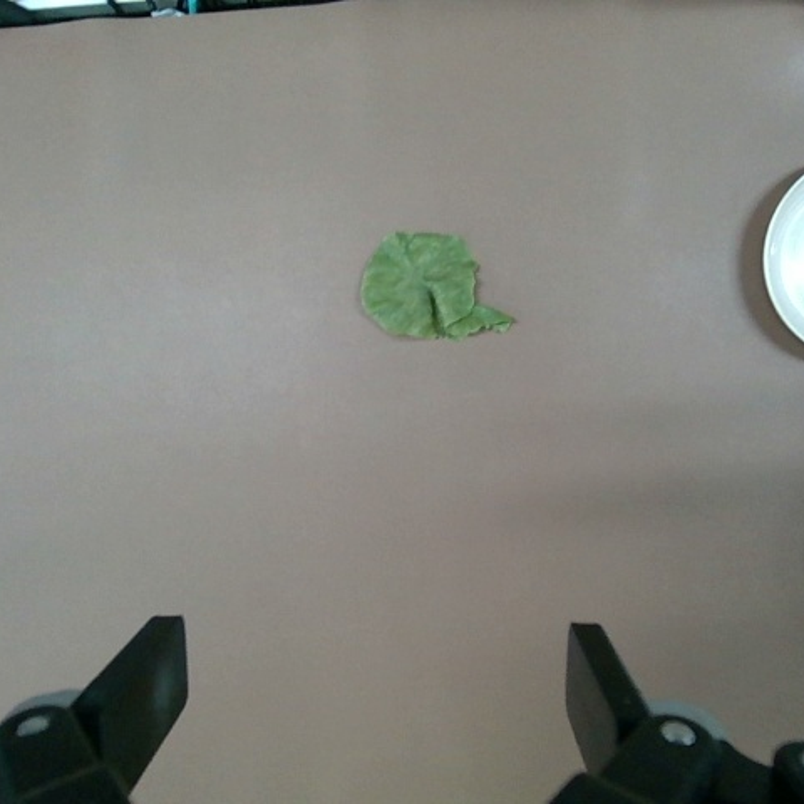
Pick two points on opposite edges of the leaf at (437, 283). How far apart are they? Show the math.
Actual span ≈ 10.0 cm
Endpoints: (437, 235), (437, 337)
Span in pixels = 337 − 235 = 102 px
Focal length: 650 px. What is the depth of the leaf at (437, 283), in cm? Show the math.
Distance from the camera = focal length × actual span / span in pixels = 650 × 10.0 / 102 = 63.7 cm
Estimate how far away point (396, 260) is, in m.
0.64
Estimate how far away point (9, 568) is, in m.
0.66
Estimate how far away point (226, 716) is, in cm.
67.1
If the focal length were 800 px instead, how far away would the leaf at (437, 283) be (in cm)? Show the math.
Distance from the camera = focal length × actual span / span in pixels = 800 × 10.0 / 102 = 78.4 cm
